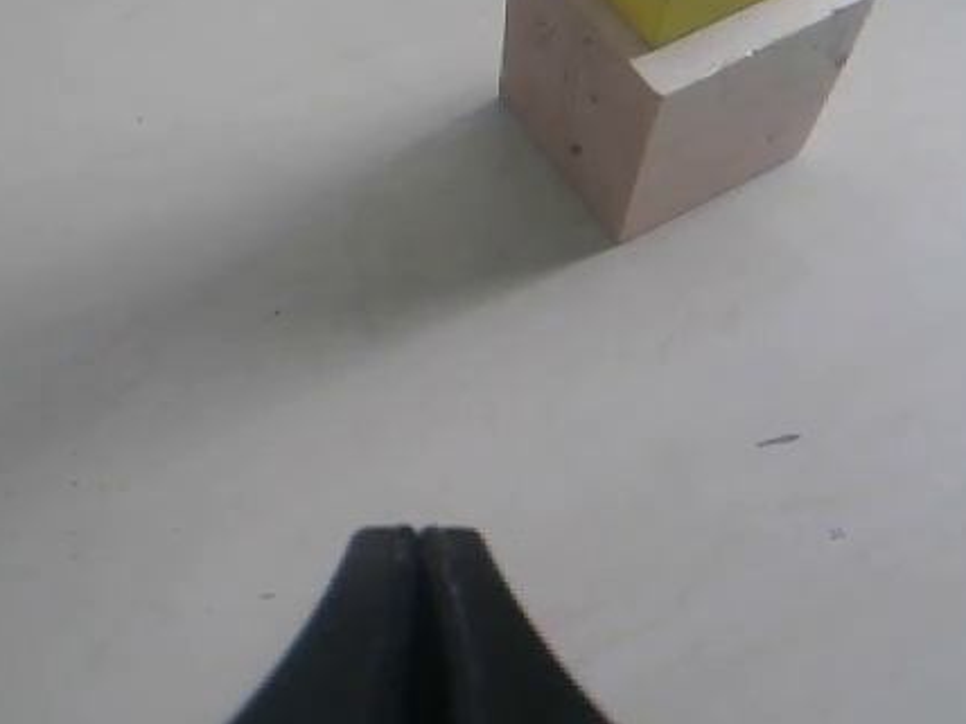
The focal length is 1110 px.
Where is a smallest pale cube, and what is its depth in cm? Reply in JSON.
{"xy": [653, 129], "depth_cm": 32.7}
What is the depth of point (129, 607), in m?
0.323
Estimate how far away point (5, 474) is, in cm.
34.3
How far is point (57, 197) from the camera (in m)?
0.393
